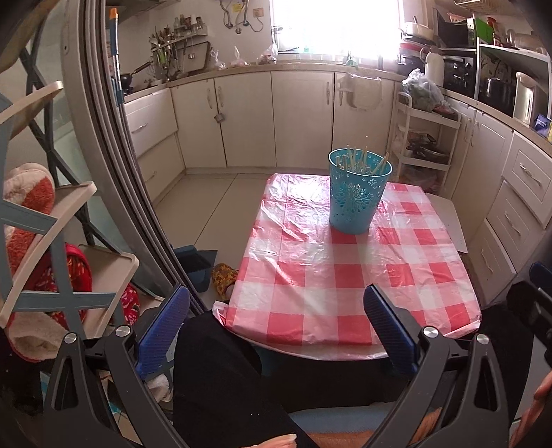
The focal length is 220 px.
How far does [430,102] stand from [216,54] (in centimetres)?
138.4

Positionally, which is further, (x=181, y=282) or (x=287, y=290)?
(x=181, y=282)

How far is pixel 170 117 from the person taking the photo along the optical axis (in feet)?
4.103

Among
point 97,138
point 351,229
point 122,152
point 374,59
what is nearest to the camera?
point 97,138

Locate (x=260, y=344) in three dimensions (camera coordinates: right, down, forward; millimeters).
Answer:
(-24, 189, 301)

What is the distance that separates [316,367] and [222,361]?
0.504m

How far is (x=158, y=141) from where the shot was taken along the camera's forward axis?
1191 millimetres

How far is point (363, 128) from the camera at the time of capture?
3.864 feet

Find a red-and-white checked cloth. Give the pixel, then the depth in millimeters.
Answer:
[347, 277], 380 millimeters

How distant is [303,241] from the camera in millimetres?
459

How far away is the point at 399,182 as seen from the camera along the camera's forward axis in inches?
44.78

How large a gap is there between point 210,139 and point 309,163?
714mm

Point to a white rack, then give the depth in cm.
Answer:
(428, 144), 98.4 cm

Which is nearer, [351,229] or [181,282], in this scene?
[351,229]

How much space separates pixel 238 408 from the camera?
0.642 ft

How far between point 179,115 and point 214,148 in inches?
14.57

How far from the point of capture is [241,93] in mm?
1161

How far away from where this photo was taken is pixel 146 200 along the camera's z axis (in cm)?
42.0

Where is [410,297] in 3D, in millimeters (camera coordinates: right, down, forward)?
(247, 135, 326)

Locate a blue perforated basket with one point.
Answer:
(357,197)
